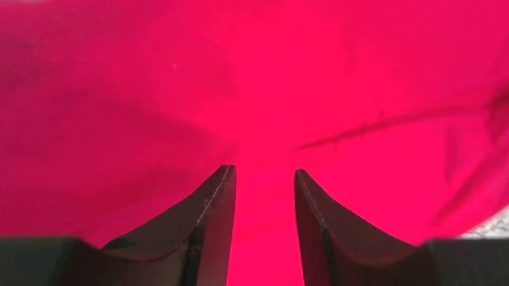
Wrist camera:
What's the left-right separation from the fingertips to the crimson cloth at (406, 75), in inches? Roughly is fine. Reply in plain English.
The lateral shift required before the jaws line up with the crimson cloth at (406, 75) is 4 inches right.

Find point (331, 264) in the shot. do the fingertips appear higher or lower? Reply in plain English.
The fingertips are higher in the shot.

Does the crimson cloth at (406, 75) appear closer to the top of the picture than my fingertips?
Yes.

